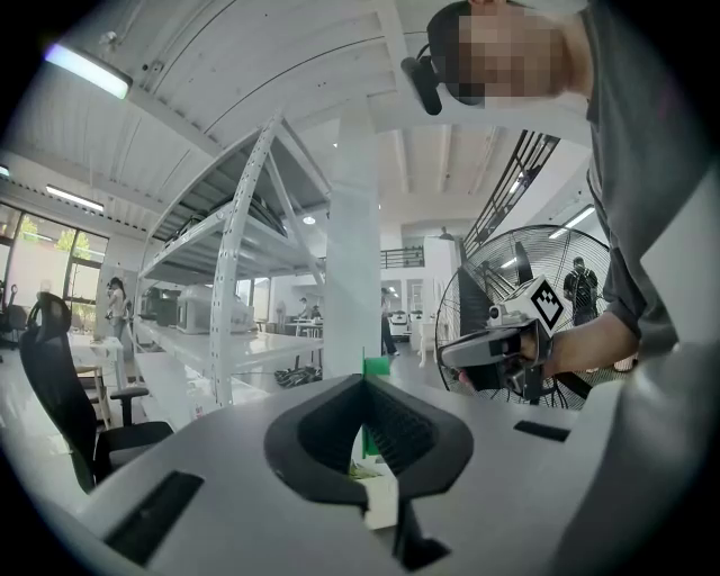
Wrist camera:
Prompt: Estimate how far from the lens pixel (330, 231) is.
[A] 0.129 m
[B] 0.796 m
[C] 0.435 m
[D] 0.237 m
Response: [B] 0.796 m

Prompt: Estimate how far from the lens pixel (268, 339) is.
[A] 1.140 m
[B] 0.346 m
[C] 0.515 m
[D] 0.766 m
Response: [D] 0.766 m

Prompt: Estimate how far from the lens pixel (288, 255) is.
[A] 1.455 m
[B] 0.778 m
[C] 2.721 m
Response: [B] 0.778 m

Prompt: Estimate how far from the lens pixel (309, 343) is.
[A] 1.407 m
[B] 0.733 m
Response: [B] 0.733 m

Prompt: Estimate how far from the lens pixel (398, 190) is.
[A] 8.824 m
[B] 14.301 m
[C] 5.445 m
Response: [C] 5.445 m

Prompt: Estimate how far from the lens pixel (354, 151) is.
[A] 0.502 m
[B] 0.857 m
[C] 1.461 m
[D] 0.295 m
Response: [B] 0.857 m

